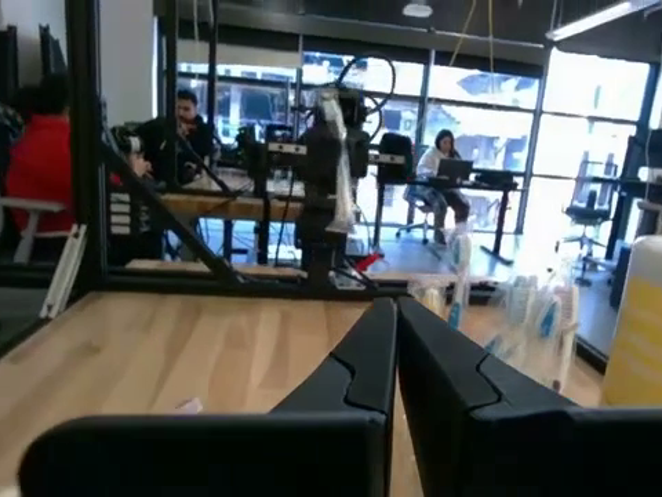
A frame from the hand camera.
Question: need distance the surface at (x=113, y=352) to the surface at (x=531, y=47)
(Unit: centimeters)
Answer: 479.4 cm

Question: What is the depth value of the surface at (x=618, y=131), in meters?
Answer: 4.293 m

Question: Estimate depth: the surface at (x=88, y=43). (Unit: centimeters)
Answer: 64.1 cm

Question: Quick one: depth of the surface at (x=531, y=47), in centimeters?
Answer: 424.5 cm

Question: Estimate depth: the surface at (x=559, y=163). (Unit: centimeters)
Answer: 446.3 cm

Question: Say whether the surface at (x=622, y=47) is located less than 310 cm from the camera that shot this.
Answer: no

